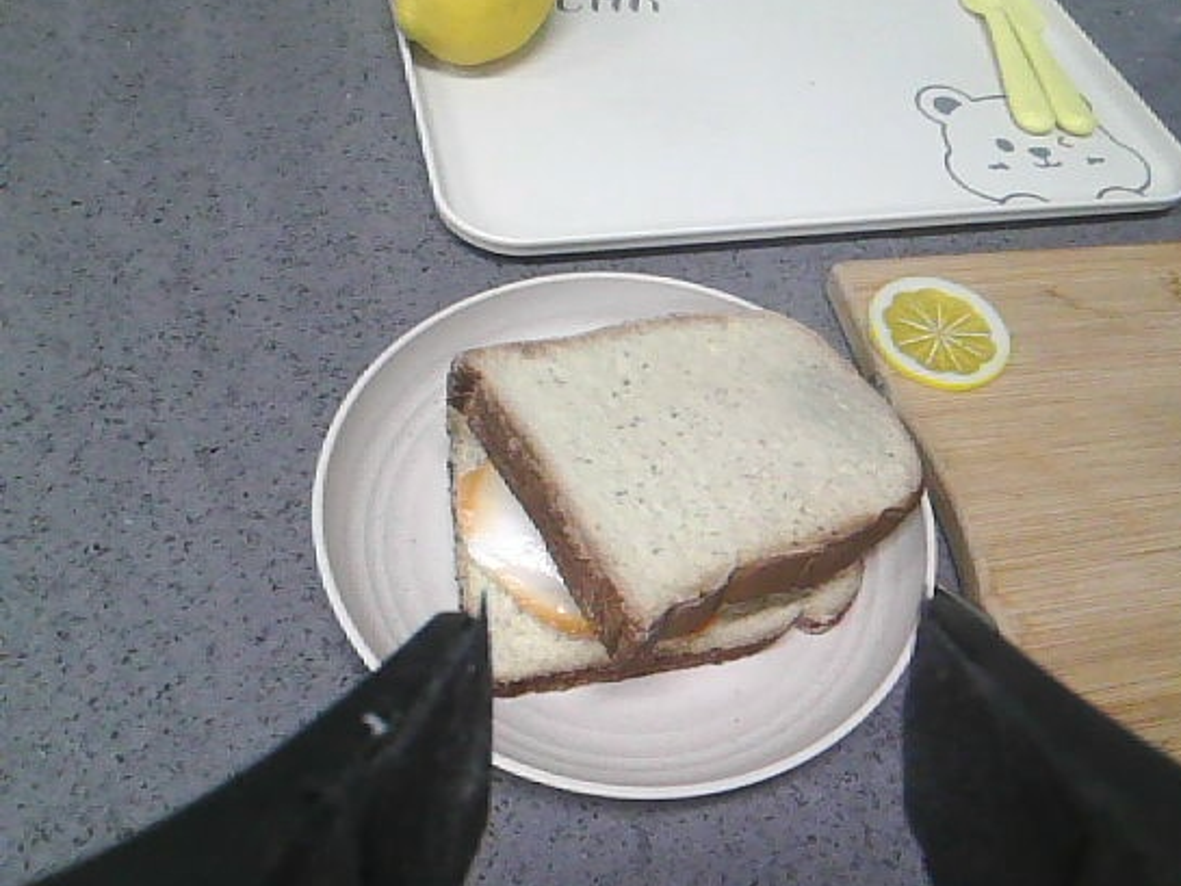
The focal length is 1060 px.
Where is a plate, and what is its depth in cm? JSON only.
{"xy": [709, 728], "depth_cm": 32.0}
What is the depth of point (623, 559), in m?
0.288
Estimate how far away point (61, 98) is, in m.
0.448
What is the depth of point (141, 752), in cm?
29.2
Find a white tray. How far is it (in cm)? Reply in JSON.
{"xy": [709, 96], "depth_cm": 52.3}
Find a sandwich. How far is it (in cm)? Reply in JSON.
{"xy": [677, 484], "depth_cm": 31.1}
